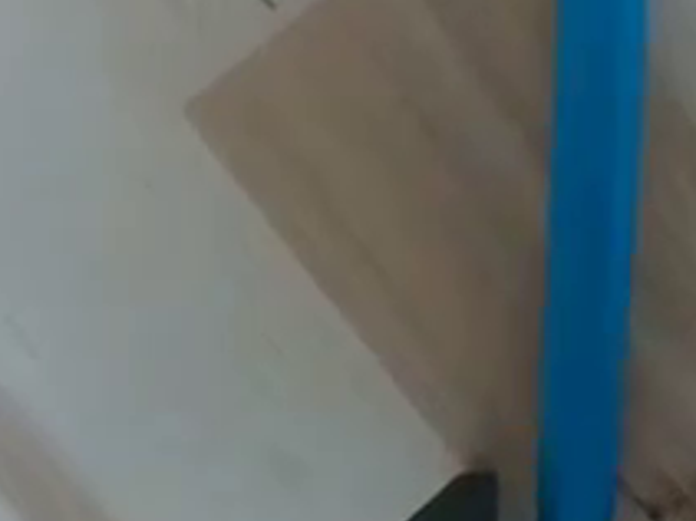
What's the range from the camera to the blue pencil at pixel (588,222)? 80 millimetres
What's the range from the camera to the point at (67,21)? 81 millimetres
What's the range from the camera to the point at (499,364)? 84 millimetres
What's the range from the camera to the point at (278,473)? 90 millimetres
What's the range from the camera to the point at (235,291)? 85 millimetres
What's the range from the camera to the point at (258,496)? 91 millimetres
